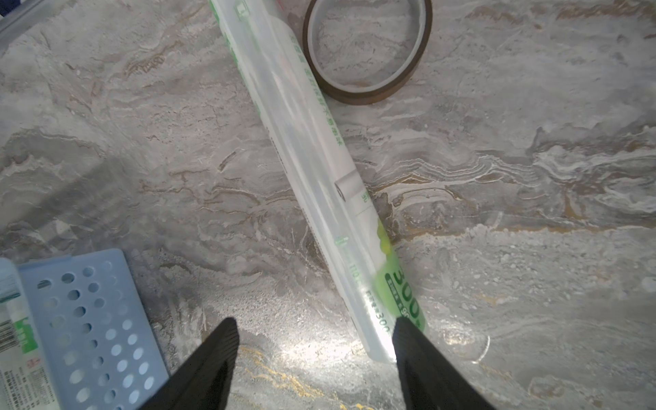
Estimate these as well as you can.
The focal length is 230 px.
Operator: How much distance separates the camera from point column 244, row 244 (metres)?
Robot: 0.218 meters
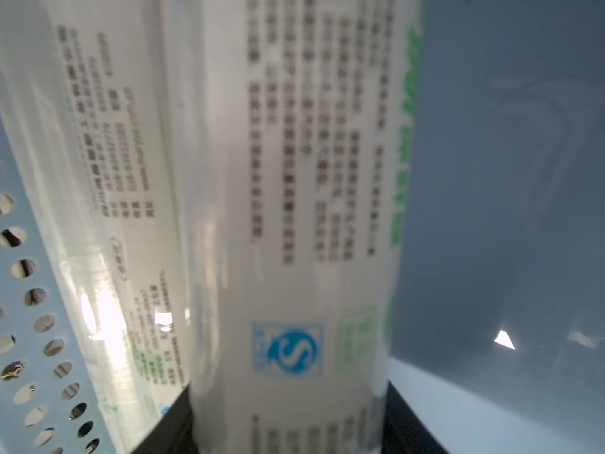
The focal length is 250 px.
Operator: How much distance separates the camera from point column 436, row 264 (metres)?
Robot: 0.083 meters
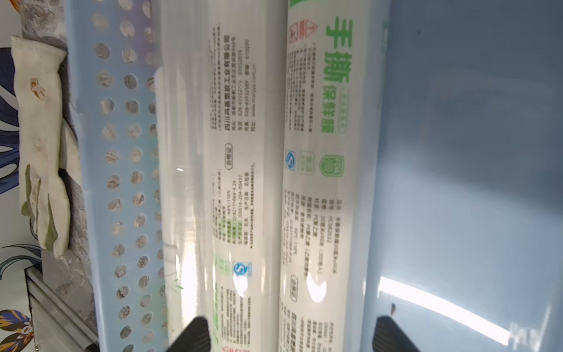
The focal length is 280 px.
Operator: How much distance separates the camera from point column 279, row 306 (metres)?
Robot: 0.162 meters
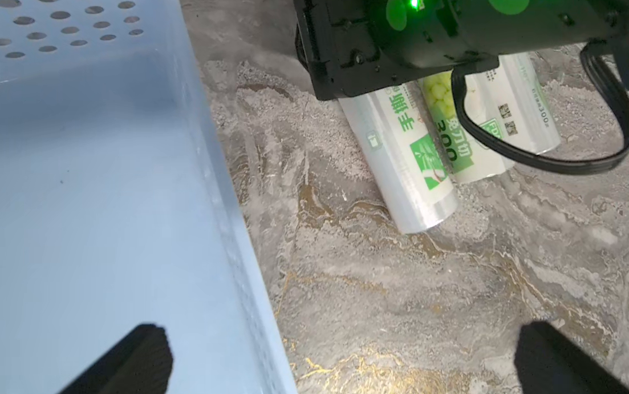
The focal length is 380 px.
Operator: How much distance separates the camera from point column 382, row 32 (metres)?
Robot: 0.183 meters
